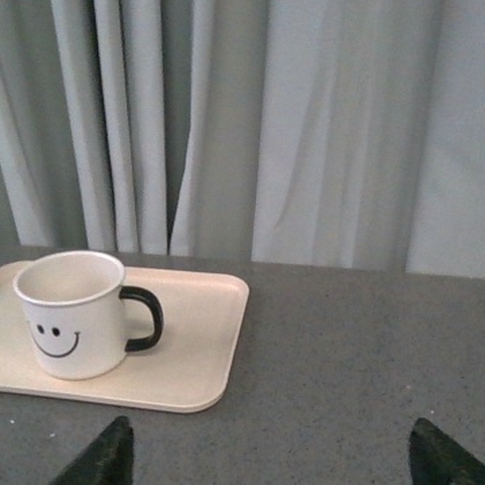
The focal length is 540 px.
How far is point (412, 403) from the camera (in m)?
0.460
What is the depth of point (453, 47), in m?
0.504
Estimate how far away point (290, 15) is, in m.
0.499
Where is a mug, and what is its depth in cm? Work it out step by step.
Position in the image: (61, 319)
Endpoints: (28, 329), (148, 291)
Apparent size = sqrt((148 - 28)^2 + (329 - 291)^2) = 126 px
True size: about 10.6 cm
Distance = focal length * true size / apparent size = 540 * 10.6 / 126 = 45.4 cm
